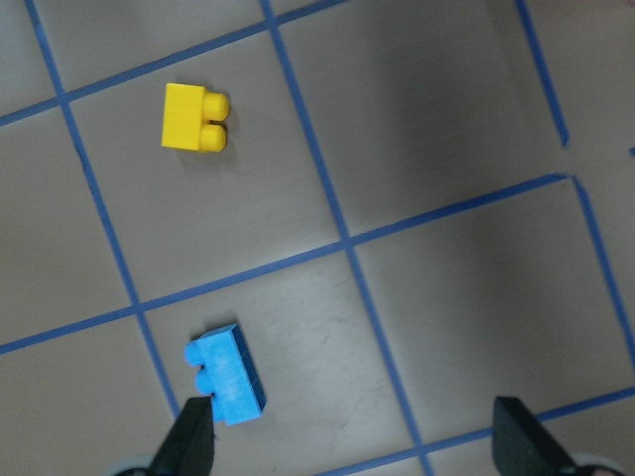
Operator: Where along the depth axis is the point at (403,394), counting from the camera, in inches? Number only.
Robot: 19.2
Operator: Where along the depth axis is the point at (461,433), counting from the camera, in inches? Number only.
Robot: 19.2
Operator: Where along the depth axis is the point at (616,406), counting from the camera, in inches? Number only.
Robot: 18.7
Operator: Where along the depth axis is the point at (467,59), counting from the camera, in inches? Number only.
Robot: 18.1
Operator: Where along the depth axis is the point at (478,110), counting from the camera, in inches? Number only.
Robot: 18.2
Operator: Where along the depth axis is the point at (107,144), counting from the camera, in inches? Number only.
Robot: 19.3
